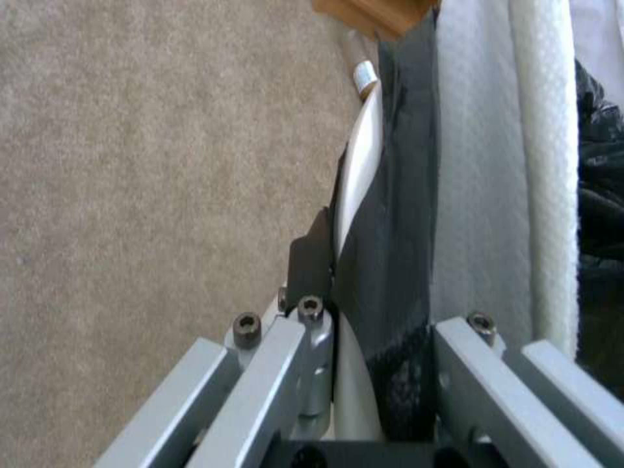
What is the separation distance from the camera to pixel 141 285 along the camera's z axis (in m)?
0.395

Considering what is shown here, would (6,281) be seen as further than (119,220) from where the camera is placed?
No

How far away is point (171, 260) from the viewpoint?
1.390ft

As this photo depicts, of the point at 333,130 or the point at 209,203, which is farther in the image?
the point at 333,130

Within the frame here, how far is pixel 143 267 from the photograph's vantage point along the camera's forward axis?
402 mm

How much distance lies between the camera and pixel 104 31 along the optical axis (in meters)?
0.466

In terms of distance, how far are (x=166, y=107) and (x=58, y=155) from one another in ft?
0.498

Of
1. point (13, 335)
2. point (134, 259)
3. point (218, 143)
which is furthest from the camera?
point (218, 143)

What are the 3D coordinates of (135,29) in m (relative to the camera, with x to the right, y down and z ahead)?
(-0.279, -0.242, 0.496)

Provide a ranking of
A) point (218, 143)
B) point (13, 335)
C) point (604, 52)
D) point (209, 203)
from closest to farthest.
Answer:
1. point (13, 335)
2. point (209, 203)
3. point (218, 143)
4. point (604, 52)

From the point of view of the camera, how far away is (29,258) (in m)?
0.342

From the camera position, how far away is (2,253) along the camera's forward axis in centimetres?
33.1

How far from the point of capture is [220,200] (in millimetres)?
490

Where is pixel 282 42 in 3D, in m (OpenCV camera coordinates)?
(-0.064, -0.311, 0.685)

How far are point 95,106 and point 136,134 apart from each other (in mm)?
55

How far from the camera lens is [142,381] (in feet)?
1.202

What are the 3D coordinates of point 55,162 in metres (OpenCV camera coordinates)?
(-0.313, -0.066, 0.383)

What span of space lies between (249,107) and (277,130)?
0.061 metres

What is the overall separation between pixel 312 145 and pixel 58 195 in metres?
0.416

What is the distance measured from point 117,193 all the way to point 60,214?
6.4 centimetres

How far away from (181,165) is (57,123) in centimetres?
15.1

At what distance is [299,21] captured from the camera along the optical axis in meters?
0.742

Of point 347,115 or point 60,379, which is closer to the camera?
point 60,379
